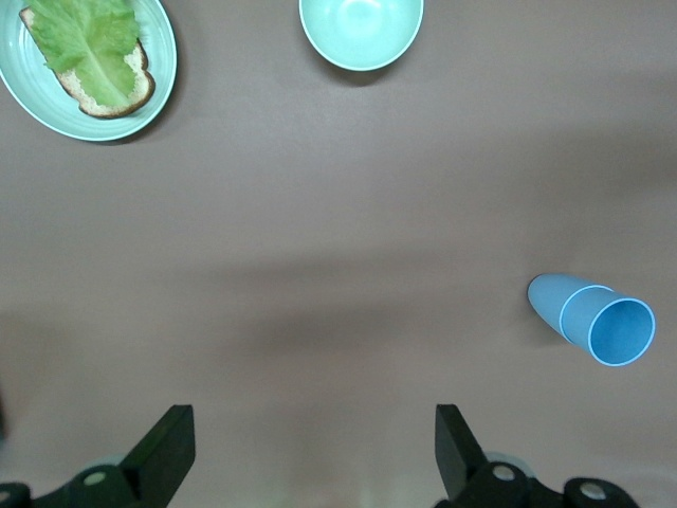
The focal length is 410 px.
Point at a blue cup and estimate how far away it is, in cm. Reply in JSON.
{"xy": [609, 323], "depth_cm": 49.7}
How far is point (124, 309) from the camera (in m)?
0.552
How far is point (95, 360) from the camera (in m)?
0.566
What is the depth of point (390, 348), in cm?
58.6
